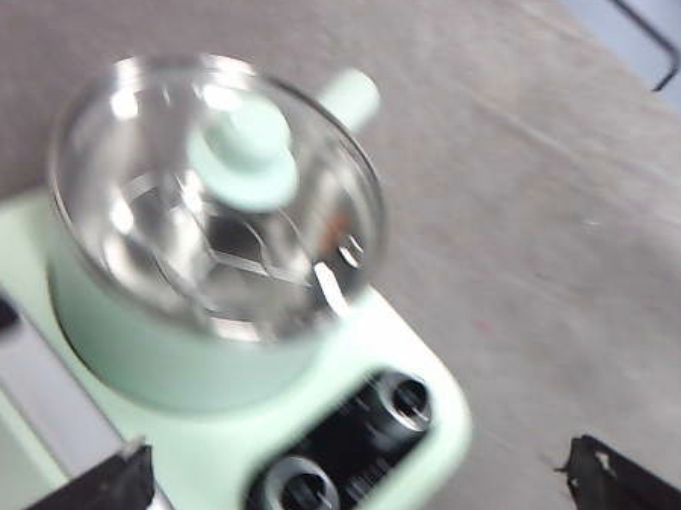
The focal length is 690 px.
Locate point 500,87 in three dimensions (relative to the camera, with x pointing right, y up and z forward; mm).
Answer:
(164, 172, 713)

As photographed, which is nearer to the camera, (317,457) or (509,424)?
(317,457)

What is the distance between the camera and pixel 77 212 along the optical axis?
298 mm

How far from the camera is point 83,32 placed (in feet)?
1.813

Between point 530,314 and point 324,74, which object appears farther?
point 324,74

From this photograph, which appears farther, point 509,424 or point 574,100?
point 574,100

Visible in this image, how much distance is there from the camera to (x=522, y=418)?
490 mm

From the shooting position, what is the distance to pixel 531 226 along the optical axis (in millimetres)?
611

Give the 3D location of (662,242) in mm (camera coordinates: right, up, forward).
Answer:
(312, 12, 662)

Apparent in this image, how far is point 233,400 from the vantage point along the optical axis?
334 mm

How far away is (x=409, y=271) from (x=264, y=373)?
0.780ft

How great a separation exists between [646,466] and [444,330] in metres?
0.183

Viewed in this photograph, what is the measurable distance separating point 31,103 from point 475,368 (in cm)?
36.8

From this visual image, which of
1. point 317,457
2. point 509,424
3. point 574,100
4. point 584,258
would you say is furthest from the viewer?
point 574,100

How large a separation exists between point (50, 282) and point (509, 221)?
393 mm

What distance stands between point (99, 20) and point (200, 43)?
0.079 metres

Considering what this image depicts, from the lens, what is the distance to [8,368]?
26.6cm

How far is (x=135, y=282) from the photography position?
28.4cm

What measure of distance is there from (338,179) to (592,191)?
0.396m

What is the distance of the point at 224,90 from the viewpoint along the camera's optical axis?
0.363 meters

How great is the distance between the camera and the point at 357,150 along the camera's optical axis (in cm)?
37.2

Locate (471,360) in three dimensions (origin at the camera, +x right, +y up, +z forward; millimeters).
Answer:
(97, -79, 504)

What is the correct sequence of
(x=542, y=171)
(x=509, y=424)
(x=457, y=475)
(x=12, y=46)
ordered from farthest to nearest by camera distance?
(x=542, y=171) → (x=12, y=46) → (x=509, y=424) → (x=457, y=475)
